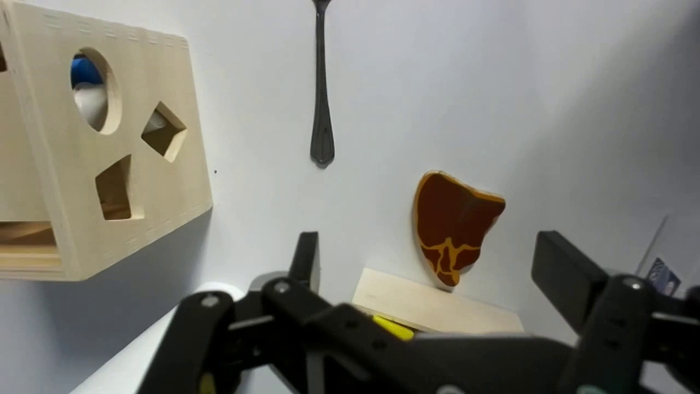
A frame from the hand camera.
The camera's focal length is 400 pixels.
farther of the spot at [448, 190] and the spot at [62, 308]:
spot at [62, 308]
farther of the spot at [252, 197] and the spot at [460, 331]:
spot at [252, 197]
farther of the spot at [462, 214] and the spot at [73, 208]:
spot at [462, 214]
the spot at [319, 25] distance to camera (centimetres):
29.6
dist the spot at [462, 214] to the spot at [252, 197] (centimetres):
17.5
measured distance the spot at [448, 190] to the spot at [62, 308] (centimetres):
42.0
